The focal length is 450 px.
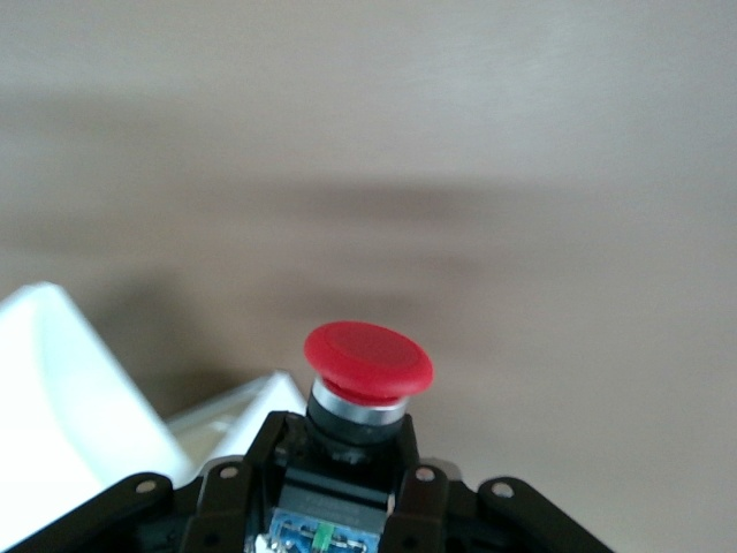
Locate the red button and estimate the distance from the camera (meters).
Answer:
(370, 358), 0.124 meters

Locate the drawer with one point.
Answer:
(70, 391)

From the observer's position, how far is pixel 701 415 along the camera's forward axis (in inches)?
15.17

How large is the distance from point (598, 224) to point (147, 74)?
1.300 ft

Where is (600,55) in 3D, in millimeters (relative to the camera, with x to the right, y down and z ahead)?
(165, -160, 317)

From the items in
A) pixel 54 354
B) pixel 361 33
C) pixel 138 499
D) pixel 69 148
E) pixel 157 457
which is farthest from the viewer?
pixel 69 148

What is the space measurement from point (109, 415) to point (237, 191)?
0.205 meters

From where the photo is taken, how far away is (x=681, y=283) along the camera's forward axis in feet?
1.166

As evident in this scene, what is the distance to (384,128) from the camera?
359 millimetres

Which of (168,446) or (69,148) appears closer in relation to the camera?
(168,446)

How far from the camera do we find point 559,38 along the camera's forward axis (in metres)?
0.319

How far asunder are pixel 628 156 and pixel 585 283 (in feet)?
0.343

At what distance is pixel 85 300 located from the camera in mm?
464

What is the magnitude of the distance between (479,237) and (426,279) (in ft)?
0.190

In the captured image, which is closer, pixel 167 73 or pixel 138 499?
pixel 138 499

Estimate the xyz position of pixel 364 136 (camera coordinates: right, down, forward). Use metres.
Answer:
(-0.006, -0.116, 0.364)

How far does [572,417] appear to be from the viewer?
1.339ft

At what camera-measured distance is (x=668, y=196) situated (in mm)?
337

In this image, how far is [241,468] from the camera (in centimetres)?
12.0
